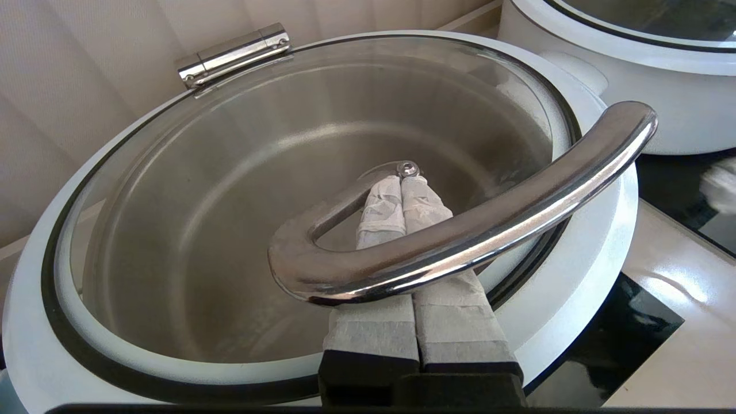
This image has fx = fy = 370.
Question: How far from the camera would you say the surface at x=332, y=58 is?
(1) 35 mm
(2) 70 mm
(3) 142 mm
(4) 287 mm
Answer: (4) 287 mm

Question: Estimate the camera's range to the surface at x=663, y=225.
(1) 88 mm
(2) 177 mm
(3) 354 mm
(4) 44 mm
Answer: (3) 354 mm

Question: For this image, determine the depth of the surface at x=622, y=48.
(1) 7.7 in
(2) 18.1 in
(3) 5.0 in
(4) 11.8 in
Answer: (4) 11.8 in

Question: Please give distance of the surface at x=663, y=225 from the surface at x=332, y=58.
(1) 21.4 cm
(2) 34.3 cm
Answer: (2) 34.3 cm

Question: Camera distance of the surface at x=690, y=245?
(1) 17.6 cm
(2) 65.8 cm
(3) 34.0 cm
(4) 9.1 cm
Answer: (3) 34.0 cm

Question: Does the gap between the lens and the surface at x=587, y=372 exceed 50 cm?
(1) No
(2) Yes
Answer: (1) No

